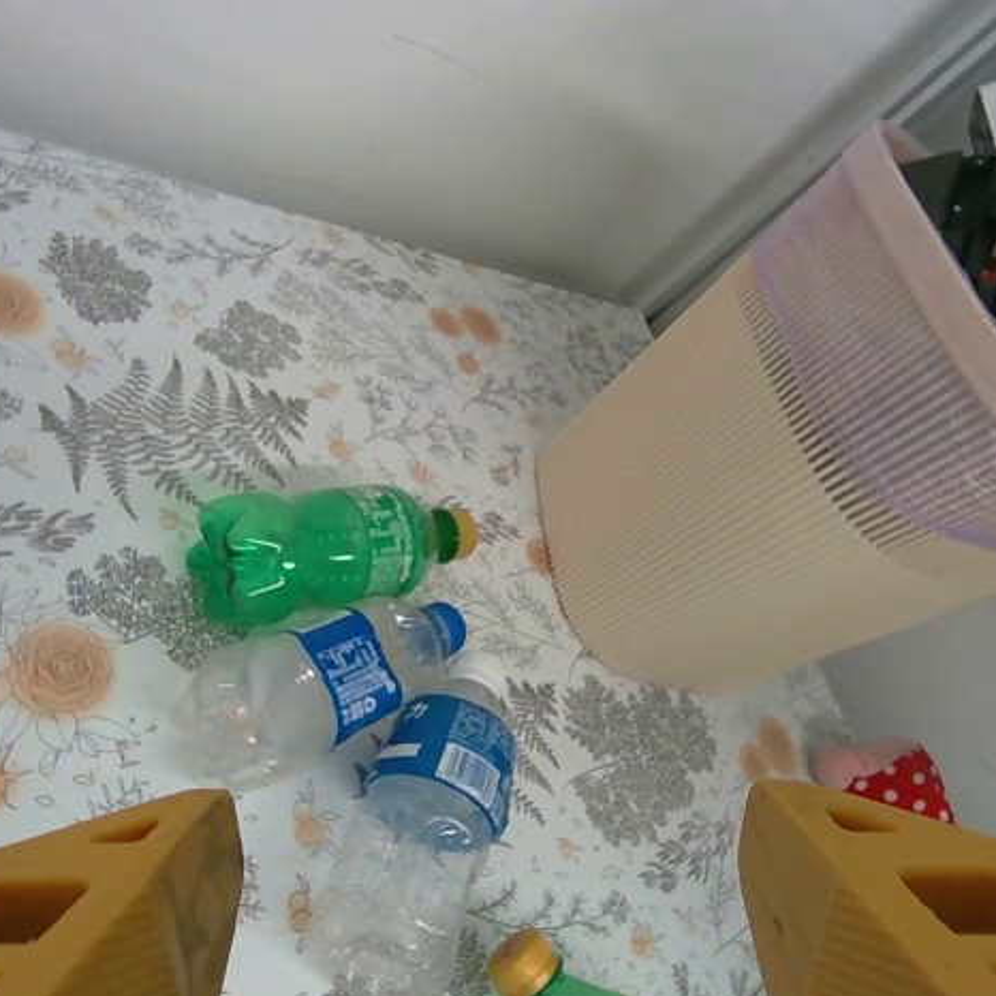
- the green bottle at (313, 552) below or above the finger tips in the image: above
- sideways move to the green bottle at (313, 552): 0.079 m left
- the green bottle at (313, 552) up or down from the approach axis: down
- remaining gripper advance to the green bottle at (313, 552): 0.274 m
